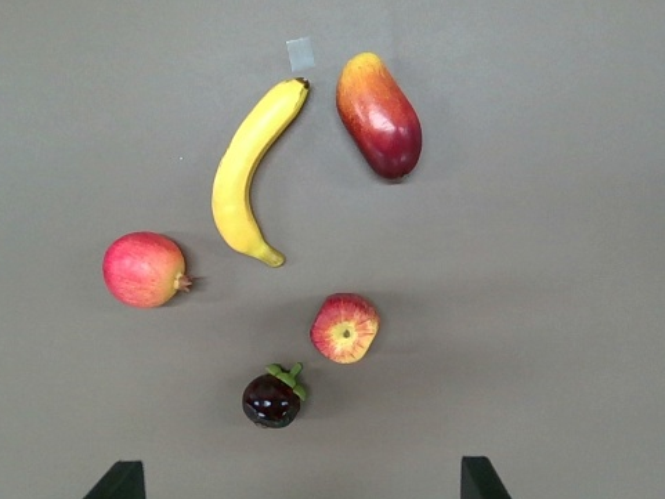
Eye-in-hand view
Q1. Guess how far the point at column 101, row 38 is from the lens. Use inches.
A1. 21.7

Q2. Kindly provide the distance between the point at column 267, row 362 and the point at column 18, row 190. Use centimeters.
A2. 32.7

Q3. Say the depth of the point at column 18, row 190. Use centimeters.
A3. 57.9

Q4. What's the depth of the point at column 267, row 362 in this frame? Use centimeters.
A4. 59.9

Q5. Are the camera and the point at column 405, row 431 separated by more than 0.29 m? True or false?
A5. true

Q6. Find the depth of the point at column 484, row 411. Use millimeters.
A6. 597

